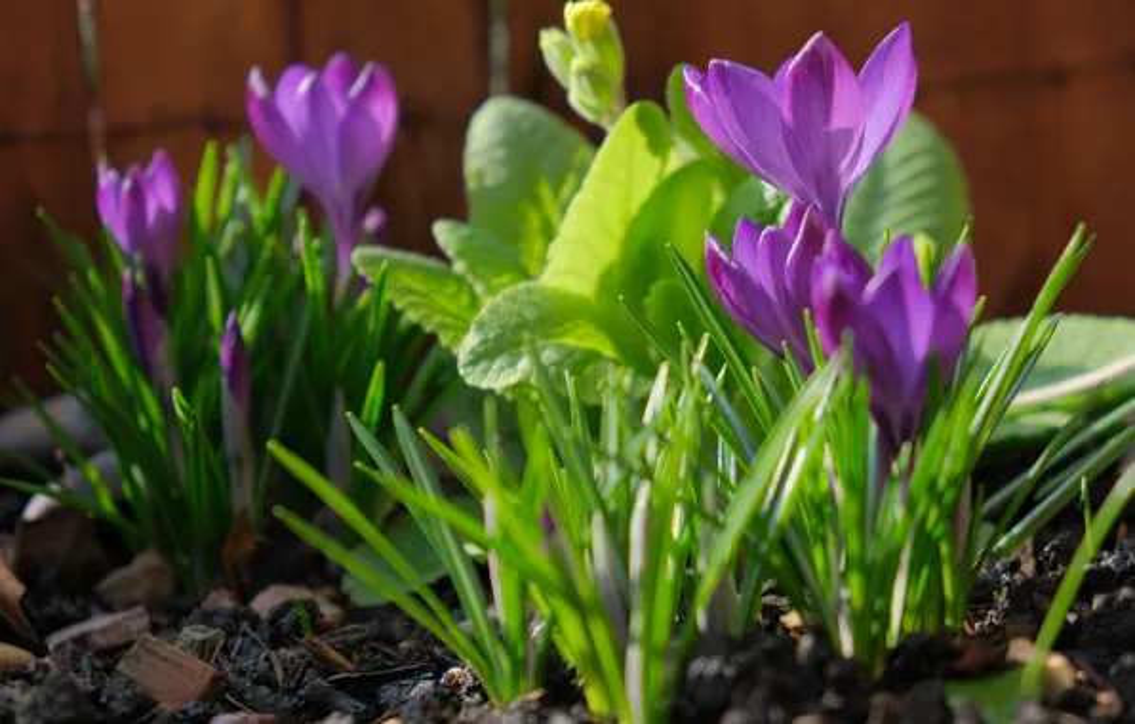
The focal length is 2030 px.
depth to the wood chip at [168, 673] (centimeters): 41.6
est. length of the crocus petal at [823, 122] (centimeters): 3.5
the broad green leaf at [610, 204] depth (from camera) (centimeters): 49.7
width (the crocus petal at [823, 122]) (centimeters): 1.5
